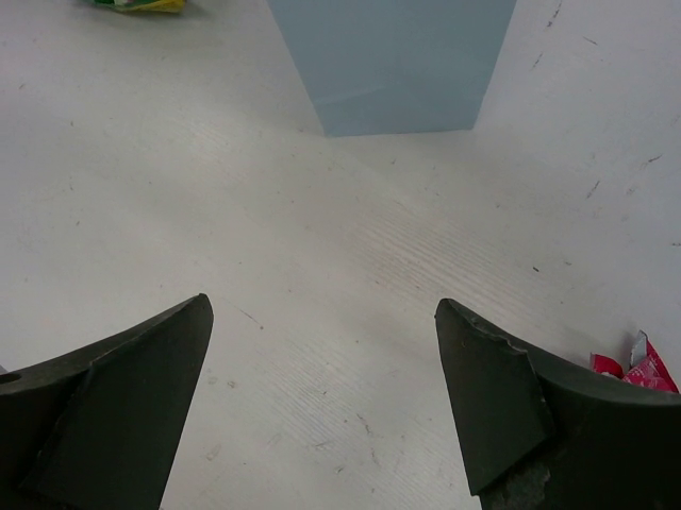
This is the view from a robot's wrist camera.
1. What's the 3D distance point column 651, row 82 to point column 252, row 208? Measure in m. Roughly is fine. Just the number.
0.30
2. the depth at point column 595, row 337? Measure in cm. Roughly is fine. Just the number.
28
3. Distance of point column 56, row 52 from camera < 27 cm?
No.
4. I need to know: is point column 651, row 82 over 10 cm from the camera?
Yes.
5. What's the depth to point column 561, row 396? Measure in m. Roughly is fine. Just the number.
0.07
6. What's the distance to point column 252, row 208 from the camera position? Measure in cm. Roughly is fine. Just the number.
33
